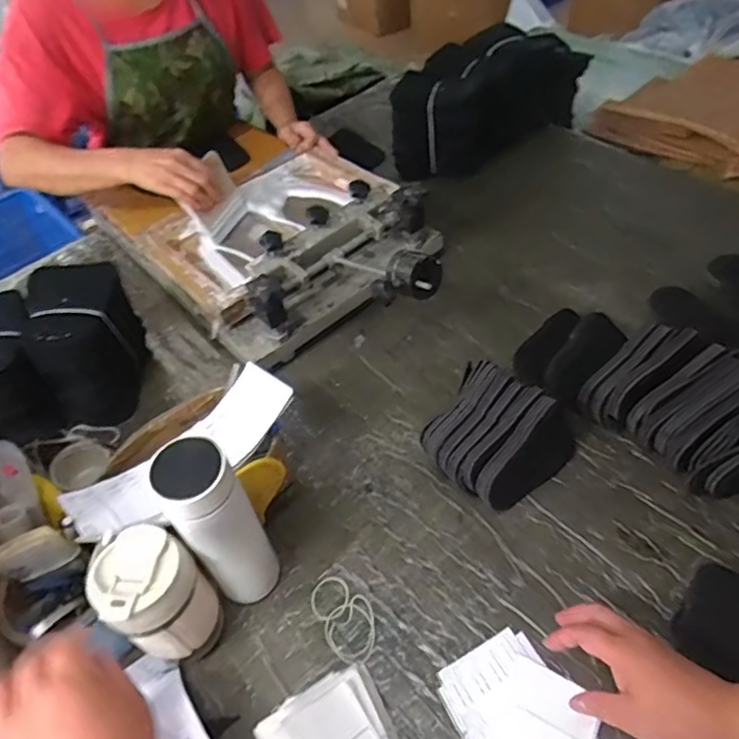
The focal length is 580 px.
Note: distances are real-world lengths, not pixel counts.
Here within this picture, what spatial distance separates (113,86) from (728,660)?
1.11 metres

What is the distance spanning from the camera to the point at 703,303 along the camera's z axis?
817mm

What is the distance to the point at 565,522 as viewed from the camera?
2.098 ft

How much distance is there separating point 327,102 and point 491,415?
1.15 metres

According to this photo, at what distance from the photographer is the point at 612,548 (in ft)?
2.01

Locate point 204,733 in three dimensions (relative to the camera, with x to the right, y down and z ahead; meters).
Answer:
(-0.138, 0.306, 0.487)

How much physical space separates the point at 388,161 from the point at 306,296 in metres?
0.39

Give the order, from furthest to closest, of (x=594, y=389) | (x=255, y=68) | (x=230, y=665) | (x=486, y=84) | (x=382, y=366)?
(x=255, y=68), (x=486, y=84), (x=382, y=366), (x=594, y=389), (x=230, y=665)

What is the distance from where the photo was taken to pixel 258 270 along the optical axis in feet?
2.54

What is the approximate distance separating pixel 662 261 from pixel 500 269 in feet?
0.78

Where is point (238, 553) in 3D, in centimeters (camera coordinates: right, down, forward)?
(-12.2, 17.1, 54.0)

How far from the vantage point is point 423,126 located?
97.3 centimetres

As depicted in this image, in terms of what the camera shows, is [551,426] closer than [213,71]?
Yes

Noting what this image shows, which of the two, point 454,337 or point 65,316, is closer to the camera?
point 65,316

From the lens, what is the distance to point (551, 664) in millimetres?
548

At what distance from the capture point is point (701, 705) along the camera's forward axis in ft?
1.36

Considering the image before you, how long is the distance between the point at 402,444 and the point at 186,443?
31.9 centimetres

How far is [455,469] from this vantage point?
2.106 feet

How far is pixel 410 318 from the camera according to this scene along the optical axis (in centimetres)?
85.7

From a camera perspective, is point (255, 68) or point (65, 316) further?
point (255, 68)

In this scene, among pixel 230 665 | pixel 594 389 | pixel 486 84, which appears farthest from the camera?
pixel 486 84

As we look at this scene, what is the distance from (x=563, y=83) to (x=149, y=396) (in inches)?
36.38

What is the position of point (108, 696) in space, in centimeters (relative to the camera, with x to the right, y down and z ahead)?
(-16.1, 20.1, 35.7)
